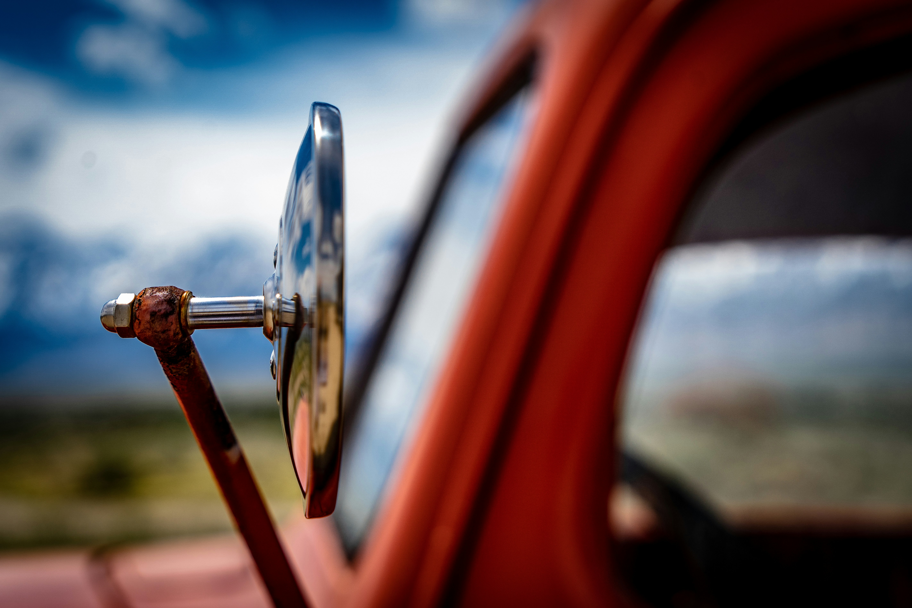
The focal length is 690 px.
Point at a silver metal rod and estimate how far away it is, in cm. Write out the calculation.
Position in the image: (225, 312)
Edge pixels: (187, 314), (262, 310)
Size in pixels = sqrt((262 - 187)**2 + (314 - 310)**2) = 75 px
Real size ~ 2.4 cm
Distance = focal length * real size / size in pixels = 690 * 2.4 / 75 = 22.1 cm
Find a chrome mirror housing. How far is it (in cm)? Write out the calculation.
Position in the image: (310, 311)
Edge pixels: (310, 515), (317, 103)
Size in pixels = sqrt((317 - 310)**2 + (515 - 103)**2) = 412 px
Real size ~ 11.7 cm
Distance = focal length * real size / size in pixels = 690 * 11.7 / 412 = 19.6 cm
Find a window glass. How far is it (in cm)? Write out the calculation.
Position in the image: (427, 312)
Edge pixels: (343, 538), (525, 89)
Size in pixels = sqrt((525 - 343)**2 + (538 - 89)**2) = 484 px
Real size ~ 38.7 cm
Distance = focal length * real size / size in pixels = 690 * 38.7 / 484 = 55.2 cm
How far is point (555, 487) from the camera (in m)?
0.33
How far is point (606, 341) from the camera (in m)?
0.33
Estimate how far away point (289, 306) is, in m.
0.20
